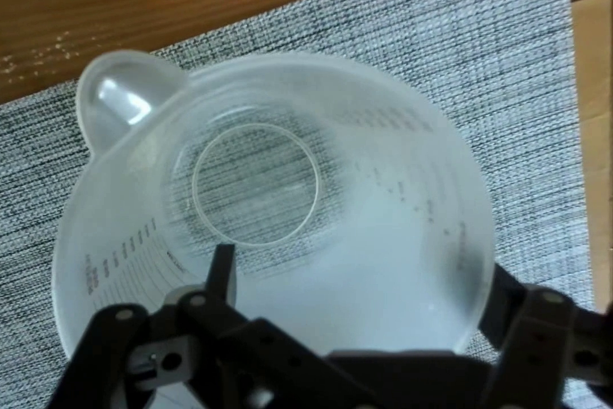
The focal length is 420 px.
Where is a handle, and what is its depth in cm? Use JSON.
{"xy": [130, 90], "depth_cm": 20.5}
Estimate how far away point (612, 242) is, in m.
0.264
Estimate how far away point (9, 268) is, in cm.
23.4
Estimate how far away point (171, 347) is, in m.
0.112
